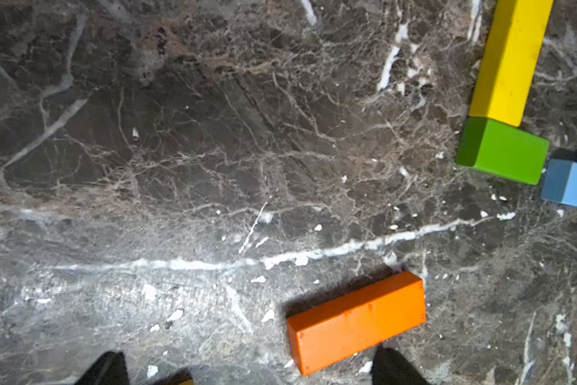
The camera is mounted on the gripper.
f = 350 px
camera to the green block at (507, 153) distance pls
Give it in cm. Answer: 21.9 cm.
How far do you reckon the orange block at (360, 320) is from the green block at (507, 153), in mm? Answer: 136 mm.
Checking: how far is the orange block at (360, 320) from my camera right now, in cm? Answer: 20.6 cm.
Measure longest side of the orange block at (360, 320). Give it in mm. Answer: 90 mm.
